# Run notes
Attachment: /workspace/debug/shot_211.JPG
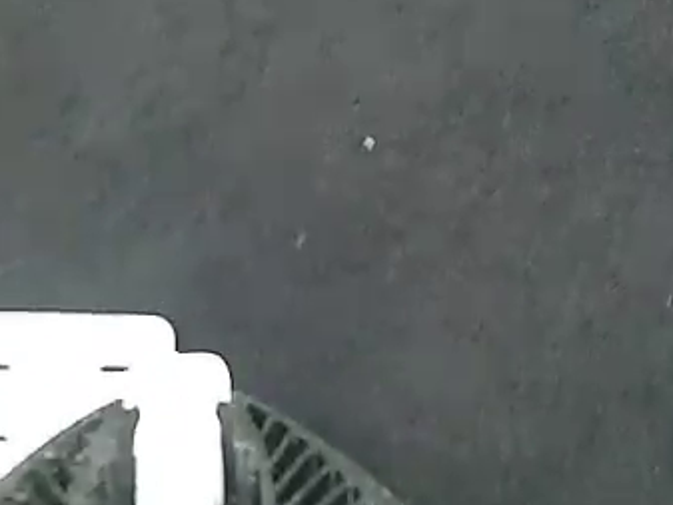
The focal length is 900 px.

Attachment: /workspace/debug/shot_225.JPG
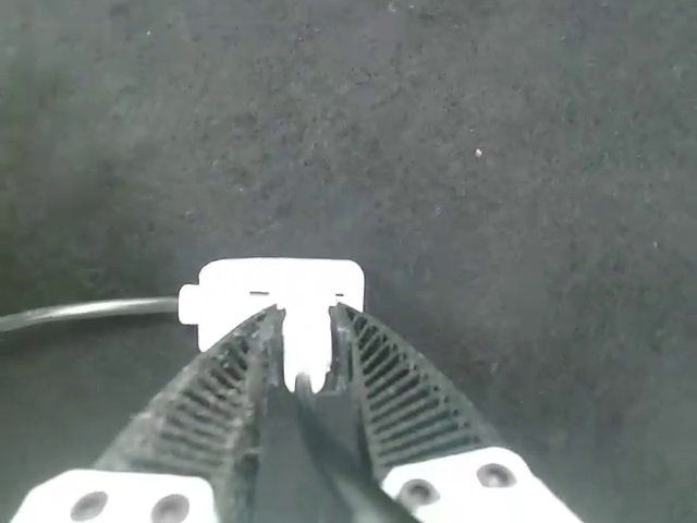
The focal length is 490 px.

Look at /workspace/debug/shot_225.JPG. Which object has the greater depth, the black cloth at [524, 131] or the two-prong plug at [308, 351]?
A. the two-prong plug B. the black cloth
B.

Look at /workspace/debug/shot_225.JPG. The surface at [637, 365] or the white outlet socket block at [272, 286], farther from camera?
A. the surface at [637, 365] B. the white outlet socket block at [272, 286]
A.

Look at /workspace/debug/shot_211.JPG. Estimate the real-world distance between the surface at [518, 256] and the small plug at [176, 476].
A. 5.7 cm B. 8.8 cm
B.

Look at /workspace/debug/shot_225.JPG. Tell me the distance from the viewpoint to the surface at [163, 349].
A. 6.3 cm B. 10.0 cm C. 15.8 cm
C.

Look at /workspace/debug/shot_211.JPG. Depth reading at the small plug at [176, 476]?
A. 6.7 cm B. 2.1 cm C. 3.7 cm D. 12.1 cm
D.

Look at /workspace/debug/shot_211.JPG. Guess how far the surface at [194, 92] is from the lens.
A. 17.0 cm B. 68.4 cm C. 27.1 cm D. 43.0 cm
A.

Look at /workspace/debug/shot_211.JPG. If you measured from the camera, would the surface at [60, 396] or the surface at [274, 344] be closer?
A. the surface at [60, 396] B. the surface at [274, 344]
A.

